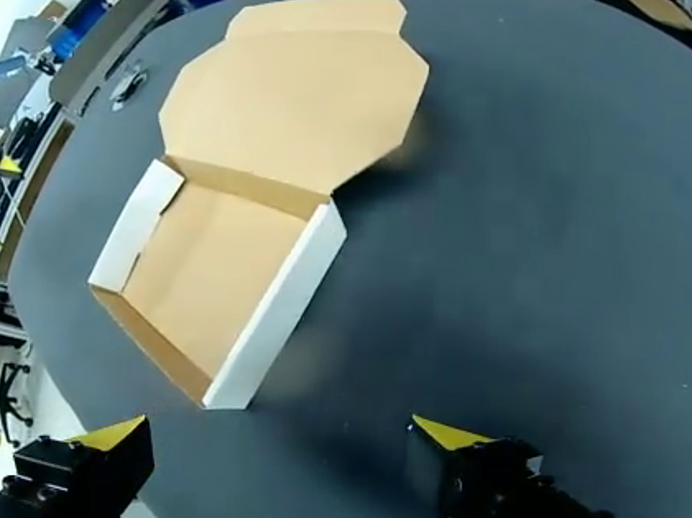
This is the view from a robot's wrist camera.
> Can you see whether the surface at <152, 499> or the surface at <115, 60> is farther from the camera?
surface at <115, 60>
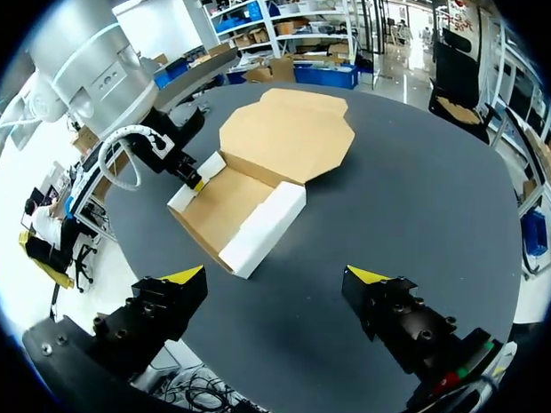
> Can you see whether the surface at <281, 268> or the surface at <291, 356> is farther from the camera?
surface at <281, 268>
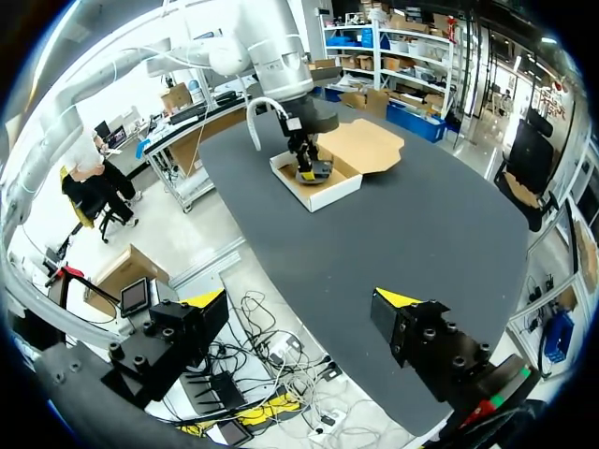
> Can you see whether the surface at <207, 280> or the surface at <357, 176> is farther from the camera?
surface at <207, 280>
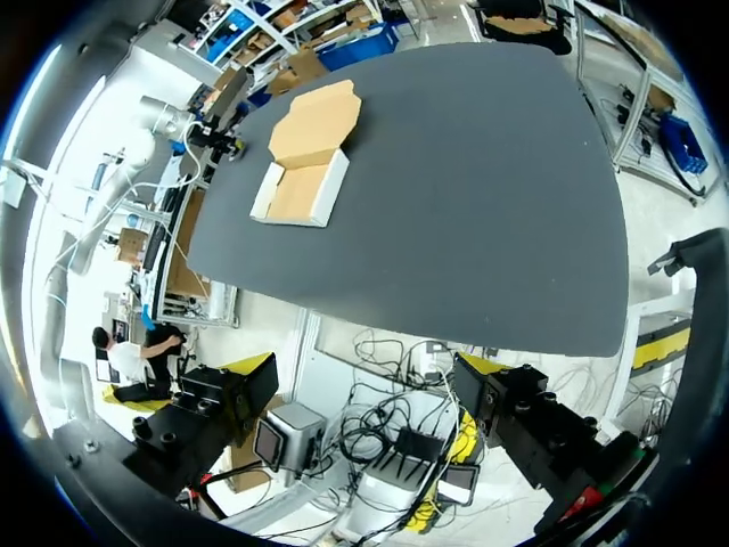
> Can you see whether the surface at <295, 267> or the surface at <415, 473> is farther from the camera?
surface at <415, 473>
